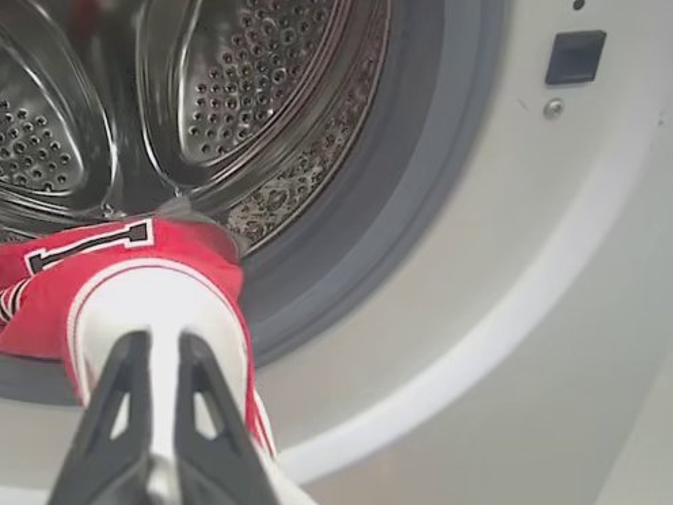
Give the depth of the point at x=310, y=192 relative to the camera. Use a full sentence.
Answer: Relative to the camera, the point at x=310, y=192 sits at a depth of 0.339 m.
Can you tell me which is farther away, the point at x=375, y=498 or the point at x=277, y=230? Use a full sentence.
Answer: Looking at the point at x=375, y=498 and the point at x=277, y=230, the one further back is the point at x=375, y=498.
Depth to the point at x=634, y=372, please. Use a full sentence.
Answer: The point at x=634, y=372 lies at roughly 0.402 m from the camera.
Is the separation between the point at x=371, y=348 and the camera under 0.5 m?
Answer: Yes
